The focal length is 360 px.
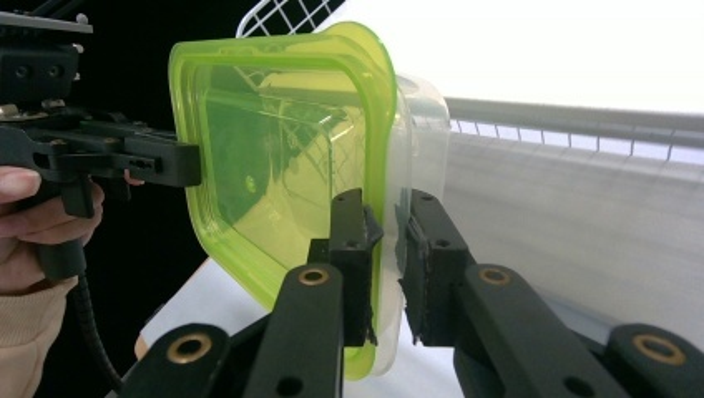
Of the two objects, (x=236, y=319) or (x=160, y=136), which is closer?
(x=160, y=136)

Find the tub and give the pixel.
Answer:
[420,125]

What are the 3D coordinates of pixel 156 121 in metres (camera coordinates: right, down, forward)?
(-0.463, -0.183, 0.855)

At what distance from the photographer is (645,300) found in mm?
254

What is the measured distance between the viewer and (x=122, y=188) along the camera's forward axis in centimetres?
23.8

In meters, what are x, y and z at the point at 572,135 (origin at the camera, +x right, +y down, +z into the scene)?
(0.226, -0.065, 0.367)

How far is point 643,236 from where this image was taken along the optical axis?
0.282 metres

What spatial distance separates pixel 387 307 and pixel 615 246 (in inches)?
10.61

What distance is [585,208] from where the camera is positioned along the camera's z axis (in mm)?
319

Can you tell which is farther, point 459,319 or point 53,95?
point 53,95

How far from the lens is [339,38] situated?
10.3cm

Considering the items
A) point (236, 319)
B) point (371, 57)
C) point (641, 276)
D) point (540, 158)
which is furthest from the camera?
point (236, 319)

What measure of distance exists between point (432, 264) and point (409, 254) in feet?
0.053

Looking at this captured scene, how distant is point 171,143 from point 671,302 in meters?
0.336

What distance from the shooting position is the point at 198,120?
8.89 inches

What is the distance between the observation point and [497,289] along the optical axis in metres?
0.065

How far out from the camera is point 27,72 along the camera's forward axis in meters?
0.212

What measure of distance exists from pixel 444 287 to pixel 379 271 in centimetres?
3.0
